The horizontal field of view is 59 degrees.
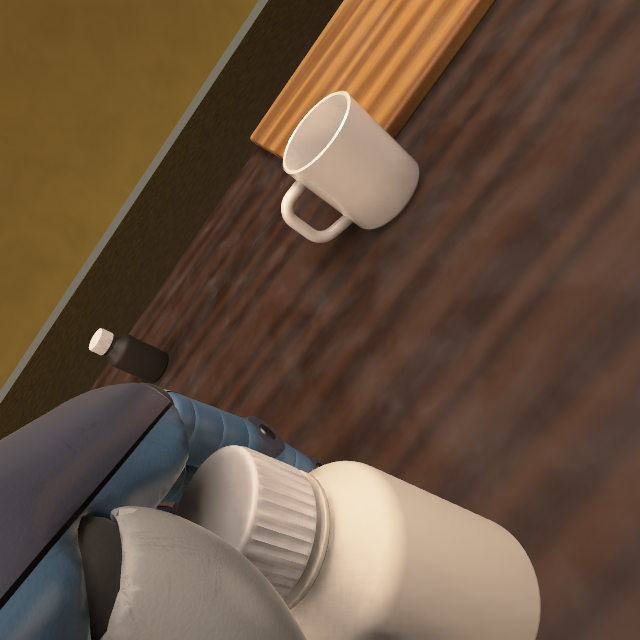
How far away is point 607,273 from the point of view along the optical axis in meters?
0.324

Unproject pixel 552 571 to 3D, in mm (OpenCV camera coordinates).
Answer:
(112, 121, 274)

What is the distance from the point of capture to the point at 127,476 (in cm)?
8.8

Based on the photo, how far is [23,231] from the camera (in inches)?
215.99

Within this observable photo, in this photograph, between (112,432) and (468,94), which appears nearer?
(112,432)

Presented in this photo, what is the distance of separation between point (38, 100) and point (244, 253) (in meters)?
5.343

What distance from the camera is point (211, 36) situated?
5.390 meters

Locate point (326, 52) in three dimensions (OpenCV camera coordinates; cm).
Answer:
(0.9, -36.1, 76.7)

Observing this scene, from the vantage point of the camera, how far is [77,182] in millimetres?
5484

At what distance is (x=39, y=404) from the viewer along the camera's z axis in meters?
4.627

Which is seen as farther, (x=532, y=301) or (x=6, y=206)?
(x=6, y=206)

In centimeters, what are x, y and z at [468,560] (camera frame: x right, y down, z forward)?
(3.4, 5.5, 12.9)

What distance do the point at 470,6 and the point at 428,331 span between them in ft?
1.110

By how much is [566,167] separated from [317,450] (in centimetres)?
27.0

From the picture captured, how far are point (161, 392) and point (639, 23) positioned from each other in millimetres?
433

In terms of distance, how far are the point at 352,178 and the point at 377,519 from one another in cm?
38.3

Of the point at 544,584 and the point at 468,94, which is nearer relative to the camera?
the point at 544,584

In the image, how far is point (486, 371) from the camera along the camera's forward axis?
14.00 inches

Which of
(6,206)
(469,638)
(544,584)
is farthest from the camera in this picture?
(6,206)

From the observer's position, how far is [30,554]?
0.063 meters

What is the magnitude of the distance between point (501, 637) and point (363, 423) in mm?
283

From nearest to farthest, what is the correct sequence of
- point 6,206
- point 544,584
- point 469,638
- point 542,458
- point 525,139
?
1. point 469,638
2. point 544,584
3. point 542,458
4. point 525,139
5. point 6,206

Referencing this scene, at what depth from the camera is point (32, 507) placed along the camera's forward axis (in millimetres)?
69
